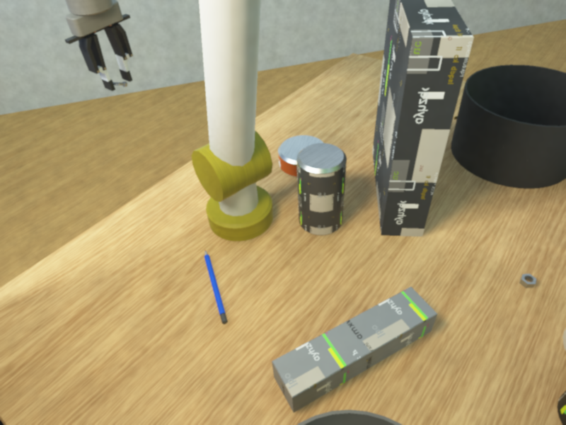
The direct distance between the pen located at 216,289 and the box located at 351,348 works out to 19.5 centimetres.
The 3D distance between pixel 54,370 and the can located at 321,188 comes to 38.5 centimetres.
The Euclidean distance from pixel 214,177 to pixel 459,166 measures 42.8 centimetres.
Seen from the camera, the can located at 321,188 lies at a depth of 54.5 centimetres.
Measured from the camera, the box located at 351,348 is 44.0 centimetres away.
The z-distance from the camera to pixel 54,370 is 48.1 centimetres.
